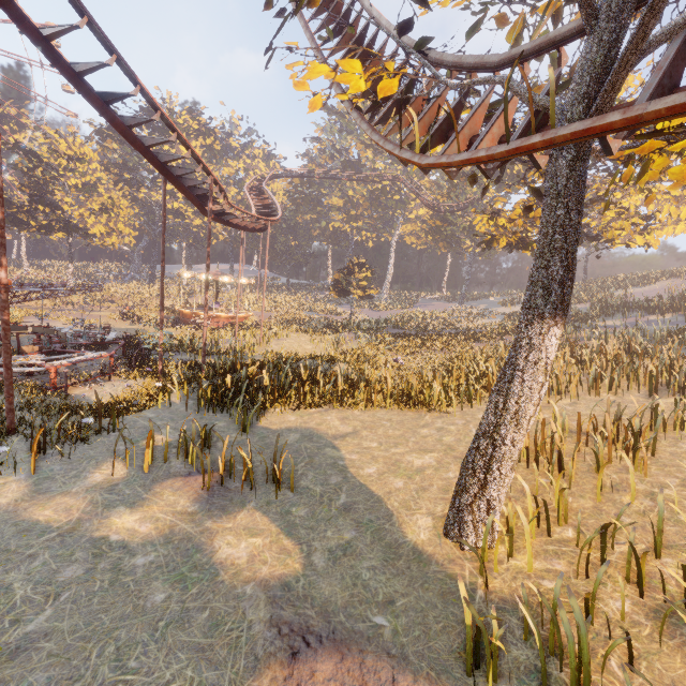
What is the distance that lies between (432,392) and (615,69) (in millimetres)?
11483

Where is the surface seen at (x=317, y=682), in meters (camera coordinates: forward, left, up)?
(3.99, 0.29, -3.94)

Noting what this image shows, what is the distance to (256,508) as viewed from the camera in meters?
7.15

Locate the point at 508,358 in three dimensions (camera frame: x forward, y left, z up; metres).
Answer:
(5.43, -2.62, -0.25)

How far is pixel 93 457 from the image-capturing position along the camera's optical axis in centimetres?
827

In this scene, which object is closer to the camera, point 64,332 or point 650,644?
point 650,644

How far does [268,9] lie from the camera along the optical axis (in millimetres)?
6965

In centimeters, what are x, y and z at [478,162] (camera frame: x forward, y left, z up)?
(564, -223, 297)

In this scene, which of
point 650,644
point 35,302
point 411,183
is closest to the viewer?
point 650,644

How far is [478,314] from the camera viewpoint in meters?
39.4

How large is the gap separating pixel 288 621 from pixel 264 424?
6850mm

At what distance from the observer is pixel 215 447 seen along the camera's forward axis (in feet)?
31.2

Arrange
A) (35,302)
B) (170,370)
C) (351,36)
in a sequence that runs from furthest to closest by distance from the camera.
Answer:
(35,302) > (170,370) > (351,36)

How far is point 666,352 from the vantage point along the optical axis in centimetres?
1445

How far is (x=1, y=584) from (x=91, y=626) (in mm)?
1693

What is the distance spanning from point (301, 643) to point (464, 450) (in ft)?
20.6

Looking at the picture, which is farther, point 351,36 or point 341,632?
point 351,36

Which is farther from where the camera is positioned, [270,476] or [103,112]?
[103,112]

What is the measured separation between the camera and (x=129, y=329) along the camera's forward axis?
28.5 m

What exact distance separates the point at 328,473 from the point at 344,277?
113 ft

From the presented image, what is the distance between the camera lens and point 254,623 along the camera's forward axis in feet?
15.4

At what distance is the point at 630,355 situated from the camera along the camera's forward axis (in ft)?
50.8

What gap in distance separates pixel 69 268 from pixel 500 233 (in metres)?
50.4
